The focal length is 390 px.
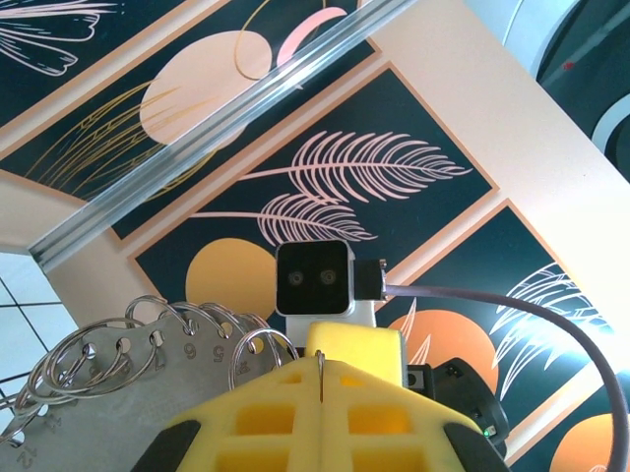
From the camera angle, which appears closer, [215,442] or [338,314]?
[215,442]

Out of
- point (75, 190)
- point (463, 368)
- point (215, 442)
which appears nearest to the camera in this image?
point (215, 442)

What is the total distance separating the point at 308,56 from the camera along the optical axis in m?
0.738

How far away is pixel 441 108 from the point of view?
0.748 metres

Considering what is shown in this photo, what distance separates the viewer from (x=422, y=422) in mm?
64

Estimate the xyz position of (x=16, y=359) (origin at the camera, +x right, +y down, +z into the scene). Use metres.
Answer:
(-0.359, 0.147, 0.466)

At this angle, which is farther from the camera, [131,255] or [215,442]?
[131,255]

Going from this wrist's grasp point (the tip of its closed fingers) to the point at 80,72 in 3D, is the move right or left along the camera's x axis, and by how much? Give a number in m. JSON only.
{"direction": "left", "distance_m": 0.274}

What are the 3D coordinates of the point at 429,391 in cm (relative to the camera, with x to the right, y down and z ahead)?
(5.7, 7.5, 19.0)

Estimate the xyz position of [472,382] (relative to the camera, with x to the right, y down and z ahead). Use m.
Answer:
(0.099, 0.089, 0.240)

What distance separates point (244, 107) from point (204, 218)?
22.1 cm

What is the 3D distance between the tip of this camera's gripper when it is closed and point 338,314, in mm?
116

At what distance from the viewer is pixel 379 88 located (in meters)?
0.754

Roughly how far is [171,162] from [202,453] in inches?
28.45

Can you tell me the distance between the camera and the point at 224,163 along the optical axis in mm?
740

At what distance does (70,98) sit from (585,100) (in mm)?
2505

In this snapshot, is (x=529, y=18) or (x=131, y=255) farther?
(x=529, y=18)

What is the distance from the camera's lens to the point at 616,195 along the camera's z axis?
72.3 centimetres

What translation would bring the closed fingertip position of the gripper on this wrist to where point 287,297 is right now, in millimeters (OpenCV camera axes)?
(-15, -1, 123)

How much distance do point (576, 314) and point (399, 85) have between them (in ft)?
1.769

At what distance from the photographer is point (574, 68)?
212.9cm

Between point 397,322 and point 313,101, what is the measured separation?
0.445 meters

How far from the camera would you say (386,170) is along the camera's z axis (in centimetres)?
73.6

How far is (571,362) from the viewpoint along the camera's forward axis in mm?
693

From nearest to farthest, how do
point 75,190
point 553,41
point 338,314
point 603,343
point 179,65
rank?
point 338,314
point 179,65
point 75,190
point 603,343
point 553,41

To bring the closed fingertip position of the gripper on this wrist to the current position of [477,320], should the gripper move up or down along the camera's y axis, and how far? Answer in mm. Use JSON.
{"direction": "down", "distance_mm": 114}

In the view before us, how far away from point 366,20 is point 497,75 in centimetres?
27.7
